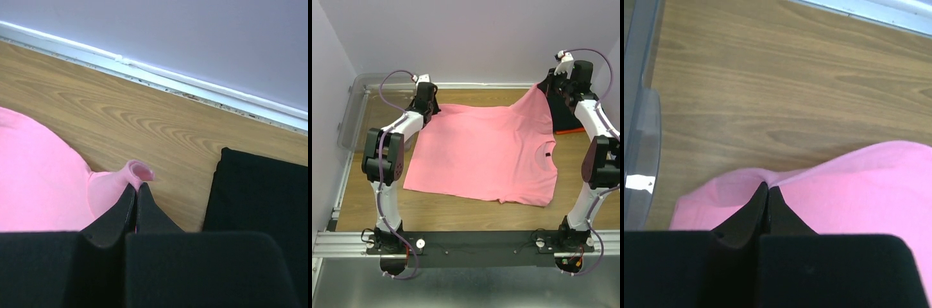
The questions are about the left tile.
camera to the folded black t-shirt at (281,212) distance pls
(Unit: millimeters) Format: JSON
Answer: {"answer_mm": 298}
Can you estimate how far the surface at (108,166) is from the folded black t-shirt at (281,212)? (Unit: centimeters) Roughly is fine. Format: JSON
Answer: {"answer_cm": 24}
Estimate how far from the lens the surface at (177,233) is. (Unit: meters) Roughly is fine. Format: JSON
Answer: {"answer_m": 0.03}
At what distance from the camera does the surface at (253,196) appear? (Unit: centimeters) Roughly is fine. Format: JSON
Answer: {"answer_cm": 31}
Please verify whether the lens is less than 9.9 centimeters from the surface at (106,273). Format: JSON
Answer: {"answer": true}
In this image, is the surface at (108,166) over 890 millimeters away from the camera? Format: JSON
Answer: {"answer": false}
